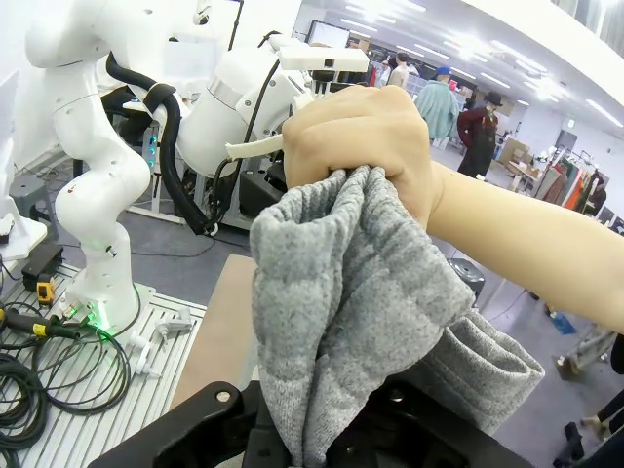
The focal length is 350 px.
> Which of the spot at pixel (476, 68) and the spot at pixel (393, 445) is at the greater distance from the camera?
spot at pixel (476, 68)
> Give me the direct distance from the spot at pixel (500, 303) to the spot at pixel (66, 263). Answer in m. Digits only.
3.09
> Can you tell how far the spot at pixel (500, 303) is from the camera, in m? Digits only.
2.78
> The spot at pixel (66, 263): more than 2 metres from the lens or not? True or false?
false
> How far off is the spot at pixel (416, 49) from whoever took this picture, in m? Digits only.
5.65
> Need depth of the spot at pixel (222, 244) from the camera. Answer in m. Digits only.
2.49
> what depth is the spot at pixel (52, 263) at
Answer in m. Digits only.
0.79
